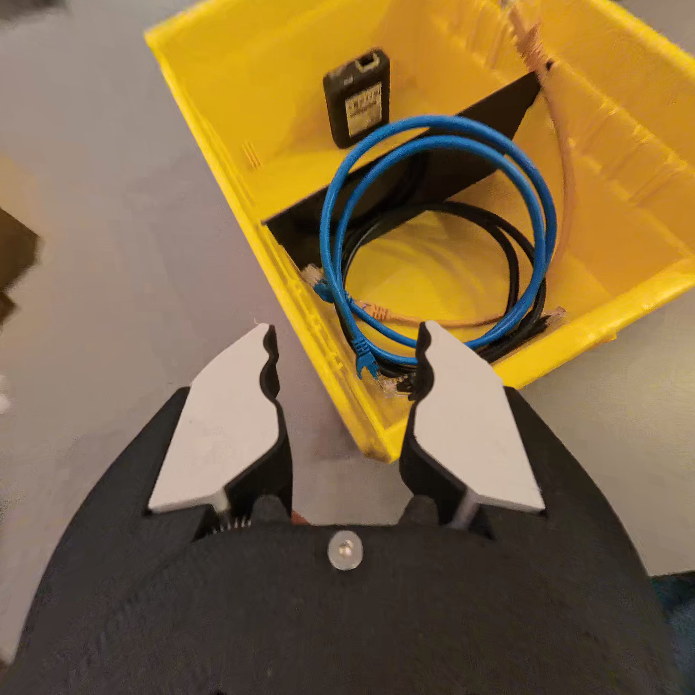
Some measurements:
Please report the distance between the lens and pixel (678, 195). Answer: 15.0 centimetres
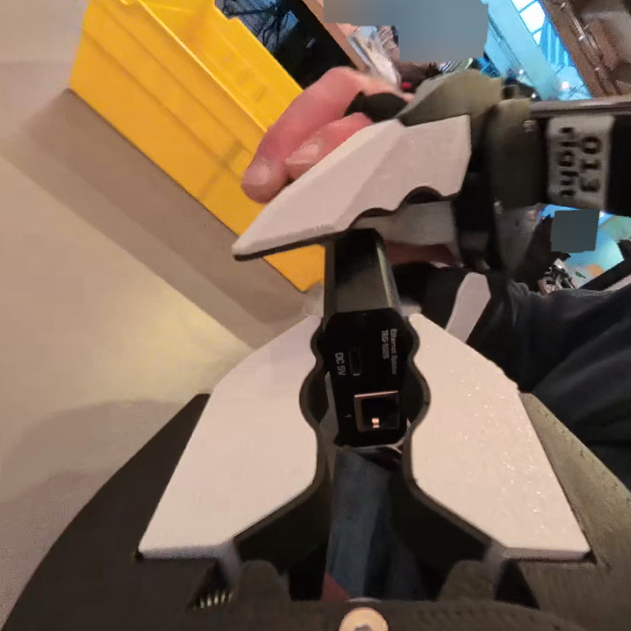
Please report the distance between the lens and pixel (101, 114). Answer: 40.2 centimetres
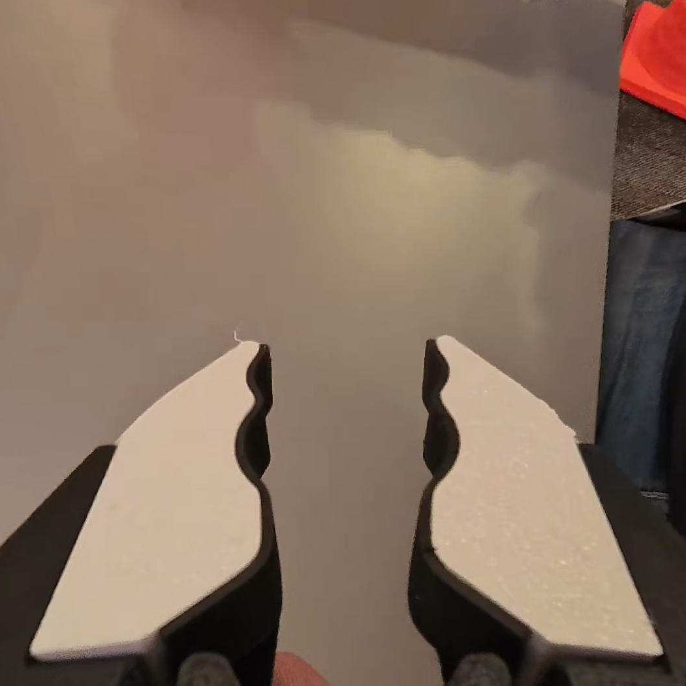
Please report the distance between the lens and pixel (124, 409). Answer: 27.7 centimetres
